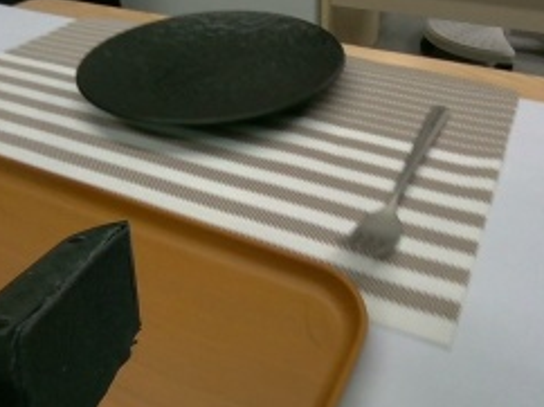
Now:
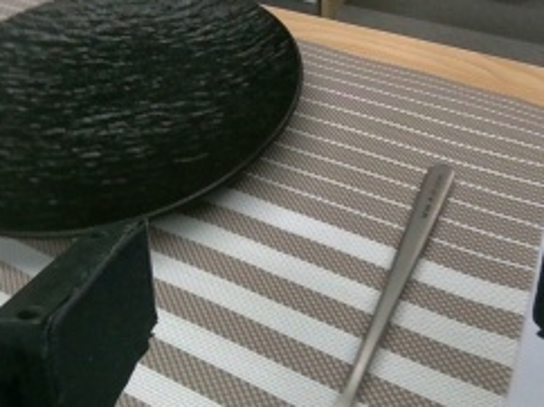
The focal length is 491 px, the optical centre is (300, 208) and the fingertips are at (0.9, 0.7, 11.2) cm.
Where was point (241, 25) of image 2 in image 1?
[298, 34]
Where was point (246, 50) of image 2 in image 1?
[302, 47]
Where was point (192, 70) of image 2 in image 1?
[265, 58]
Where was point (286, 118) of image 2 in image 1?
[331, 79]
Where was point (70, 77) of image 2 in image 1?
[181, 62]
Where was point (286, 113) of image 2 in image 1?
[336, 72]
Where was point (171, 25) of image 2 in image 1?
[247, 35]
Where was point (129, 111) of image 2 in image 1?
[224, 78]
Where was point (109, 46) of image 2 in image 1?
[204, 46]
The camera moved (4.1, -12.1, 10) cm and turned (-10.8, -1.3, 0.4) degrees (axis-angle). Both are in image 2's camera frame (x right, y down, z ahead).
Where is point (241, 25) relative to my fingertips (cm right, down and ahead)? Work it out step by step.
In image 1: (298, 34)
Lens distortion: small
With the camera's turn undone = (298, 34) rotated by (10.8, 1.3, -0.4) degrees = (308, -79)
Disparity in y = -79 − 25 = -104 px
Pixels from centre = -79 − 208 = -287 px
Depth = (focal length × move down − pixels from centre × move ahead) / disparity = (491 × (-12.1) − (-287) × 10) / (-104) = (-5941.1 − (-2870)) / (-104) = -3071.1 / (-104) = 29.5 cm
Right of the camera = (x − centre x) × depth / focal length = (241 − 300) × 29.5 / 491 = -3.5 cm
Down from the camera = (y − centre y) × depth / focal length = (25 − 208) × 29.5 / 491 = -11.0 cm
Offset = (right, down, depth) − fingertips = (-3.5, -11.0, 29.5) − (0.9, 0.7, 11.2) = (-4.4, -11.7, 18.3) cm
Between the fingers? no
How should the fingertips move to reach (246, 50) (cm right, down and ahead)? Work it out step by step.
In image 1: (302, 47)
Lens distortion: small
With the camera's turn undone = (302, 47) rotated by (10.8, 1.3, -0.4) degrees = (312, -64)
Disparity in y = -64 − 50 = -114 px
Pixels from centre = -64 − 208 = -272 px
Depth = (focal length × move down − pixels from centre × move ahead) / disparity = (491 × (-12.1) − (-272) × 10) / (-114) = (-5941.1 − (-2720)) / (-114) = -3221.1 / (-114) = 28.3 cm
Right of the camera = (x − centre x) × depth / focal length = (246 − 300) × 28.3 / 491 = -3.1 cm
Down from the camera = (y − centre y) × depth / focal length = (50 − 208) × 28.3 / 491 = -9.1 cm
Offset = (right, down, depth) − fingertips = (-3.1, -9.1, 28.3) − (0.9, 0.7, 11.2) = (-4.0, -9.8, 17.1) cm
Between the fingers? no
